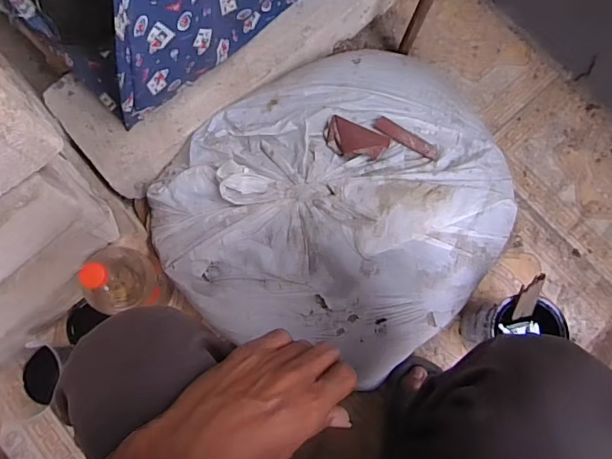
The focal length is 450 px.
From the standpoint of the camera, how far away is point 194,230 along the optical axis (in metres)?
0.663

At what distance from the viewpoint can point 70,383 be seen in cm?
29.2

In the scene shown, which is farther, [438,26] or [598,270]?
[438,26]

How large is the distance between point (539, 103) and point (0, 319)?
91.7 centimetres

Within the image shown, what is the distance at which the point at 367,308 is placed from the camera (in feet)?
2.052

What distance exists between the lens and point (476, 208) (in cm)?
63.9

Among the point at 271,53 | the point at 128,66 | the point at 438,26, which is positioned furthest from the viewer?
the point at 438,26

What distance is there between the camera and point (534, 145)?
782 millimetres

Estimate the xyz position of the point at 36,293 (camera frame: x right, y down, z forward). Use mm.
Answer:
(-360, 85, 595)

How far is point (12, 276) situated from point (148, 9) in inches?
13.80

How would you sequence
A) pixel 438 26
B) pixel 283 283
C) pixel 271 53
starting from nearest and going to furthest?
pixel 283 283 < pixel 271 53 < pixel 438 26

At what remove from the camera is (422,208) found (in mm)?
632

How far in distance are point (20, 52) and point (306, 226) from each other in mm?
645

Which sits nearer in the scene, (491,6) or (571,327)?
(571,327)

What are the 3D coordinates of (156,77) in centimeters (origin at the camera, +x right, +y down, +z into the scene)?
(-19.4, -19.7, 57.6)

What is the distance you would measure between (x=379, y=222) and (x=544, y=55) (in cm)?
49.6

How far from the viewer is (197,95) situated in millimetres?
695

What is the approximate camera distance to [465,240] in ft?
2.129

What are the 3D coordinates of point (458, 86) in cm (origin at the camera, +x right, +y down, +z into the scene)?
(27.7, -26.0, 80.8)

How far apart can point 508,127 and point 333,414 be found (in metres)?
0.661

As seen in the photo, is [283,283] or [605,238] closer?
[283,283]

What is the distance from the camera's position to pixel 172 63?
57.2cm

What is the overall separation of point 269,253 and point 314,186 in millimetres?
117
